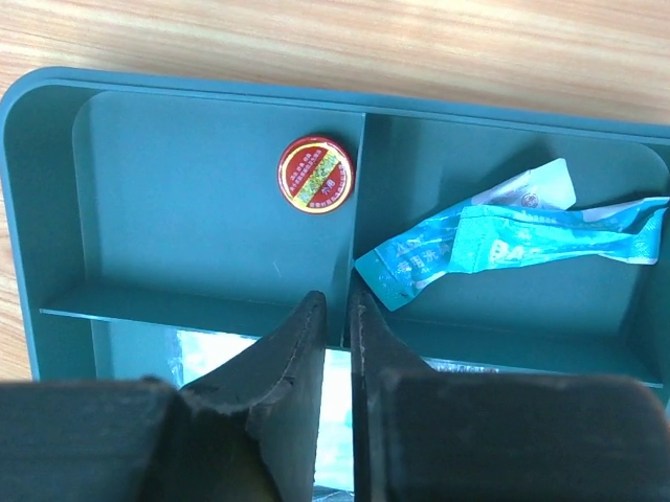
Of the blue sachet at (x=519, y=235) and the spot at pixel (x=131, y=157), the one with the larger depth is the spot at pixel (x=131, y=157).
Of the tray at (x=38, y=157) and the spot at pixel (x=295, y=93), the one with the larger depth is the tray at (x=38, y=157).
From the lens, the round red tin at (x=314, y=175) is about 14.2 centimetres away.
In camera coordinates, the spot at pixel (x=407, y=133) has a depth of 14.4 centimetres.
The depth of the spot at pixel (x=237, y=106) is 14.8 centimetres.
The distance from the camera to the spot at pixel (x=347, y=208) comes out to 15.3 centimetres.
